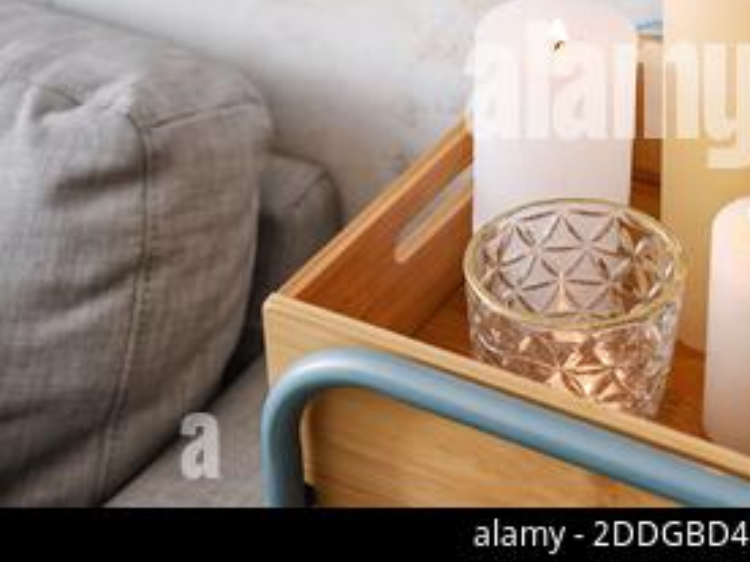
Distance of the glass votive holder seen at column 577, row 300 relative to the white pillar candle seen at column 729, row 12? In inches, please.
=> ~5.8 inches
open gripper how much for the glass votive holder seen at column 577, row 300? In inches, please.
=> ~3.1 inches
